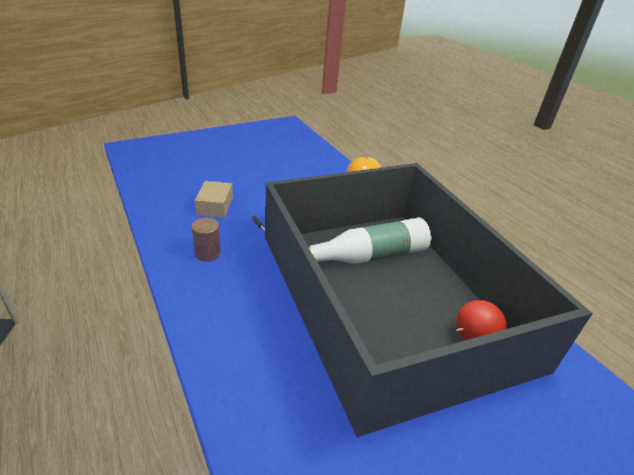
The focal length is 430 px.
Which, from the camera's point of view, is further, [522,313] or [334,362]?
[522,313]

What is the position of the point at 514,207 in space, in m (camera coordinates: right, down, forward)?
(1.155, -0.178, 2.595)

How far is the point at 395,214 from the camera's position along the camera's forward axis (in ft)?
2.889

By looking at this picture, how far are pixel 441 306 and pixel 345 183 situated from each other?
0.883ft

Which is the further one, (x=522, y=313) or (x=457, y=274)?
(x=457, y=274)

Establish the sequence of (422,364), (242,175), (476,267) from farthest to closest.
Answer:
(242,175) → (476,267) → (422,364)

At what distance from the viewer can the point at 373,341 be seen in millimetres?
630

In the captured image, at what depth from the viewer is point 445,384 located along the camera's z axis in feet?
1.696

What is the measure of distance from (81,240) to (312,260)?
1856mm

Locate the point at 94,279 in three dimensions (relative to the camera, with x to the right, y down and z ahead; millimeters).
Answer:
(-973, 181, 1854)

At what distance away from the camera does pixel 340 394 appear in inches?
21.50

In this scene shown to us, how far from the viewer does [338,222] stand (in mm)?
838

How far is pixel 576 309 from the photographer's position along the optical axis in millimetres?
552

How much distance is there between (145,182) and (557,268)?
6.537 ft

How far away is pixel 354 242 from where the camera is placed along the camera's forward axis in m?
0.726

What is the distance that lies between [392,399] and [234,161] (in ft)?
2.353

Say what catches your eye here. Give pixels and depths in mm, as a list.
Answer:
- cylinder [206, 239]: 712 mm
- bottle [375, 242]: 735 mm
- box [214, 199]: 834 mm

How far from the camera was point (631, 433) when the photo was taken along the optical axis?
0.554 m
